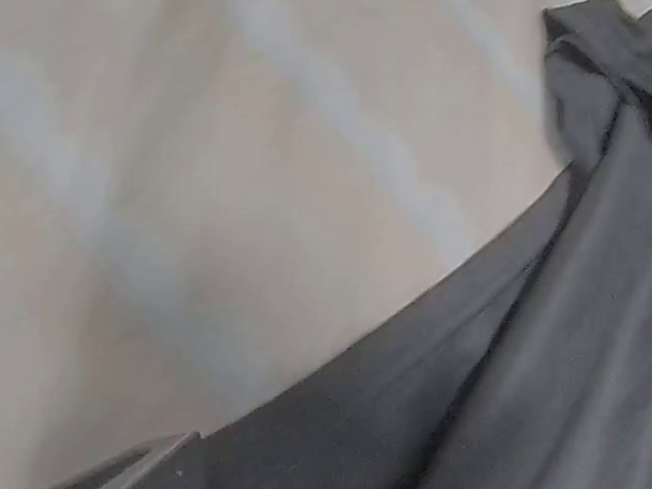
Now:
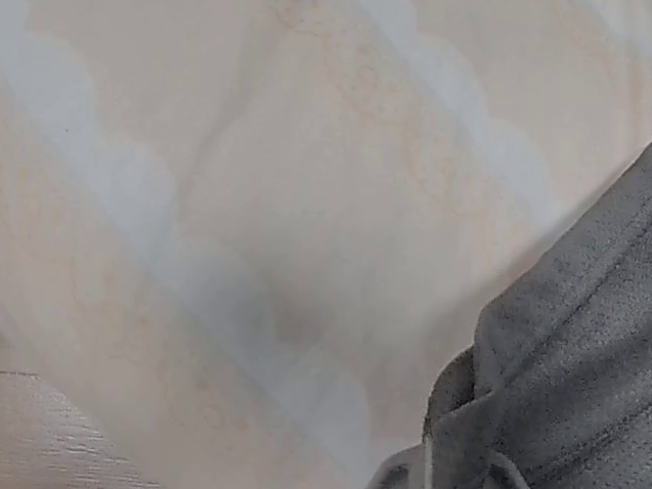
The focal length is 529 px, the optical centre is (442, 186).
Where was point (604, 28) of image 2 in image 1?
[22, 173]
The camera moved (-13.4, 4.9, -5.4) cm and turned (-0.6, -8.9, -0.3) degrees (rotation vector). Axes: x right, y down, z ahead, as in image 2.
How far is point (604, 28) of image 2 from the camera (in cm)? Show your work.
Match in image 1: (22, 173)
Lens distortion: too large to triangulate
Depth ~ 16.9 cm
